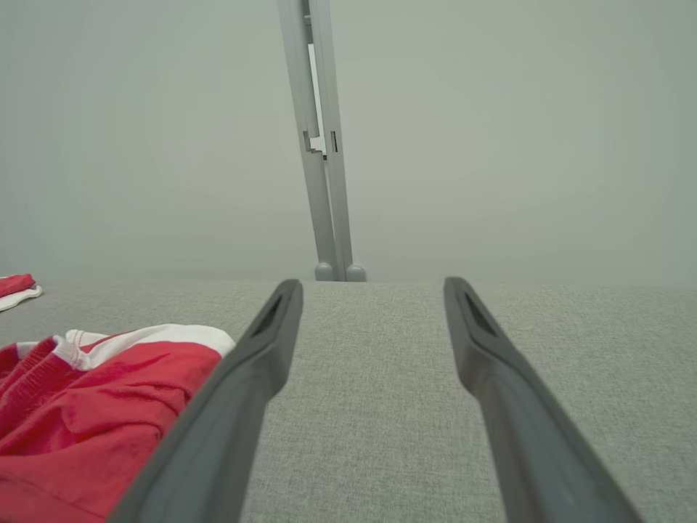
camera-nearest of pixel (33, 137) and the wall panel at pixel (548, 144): the wall panel at pixel (548, 144)
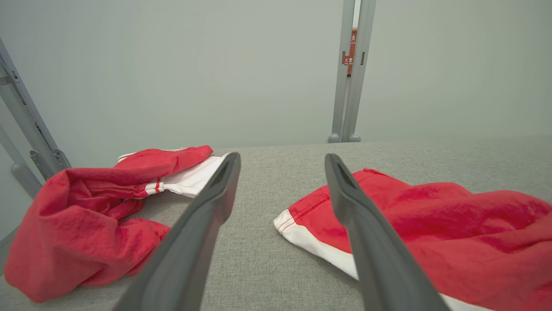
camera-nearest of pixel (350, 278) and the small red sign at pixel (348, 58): pixel (350, 278)
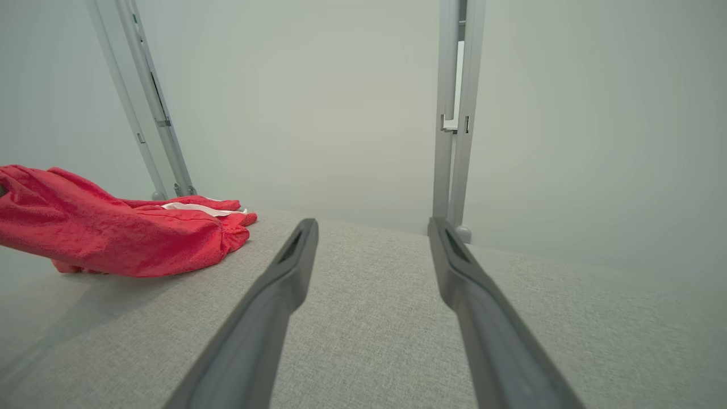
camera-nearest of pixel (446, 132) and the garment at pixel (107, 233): the garment at pixel (107, 233)
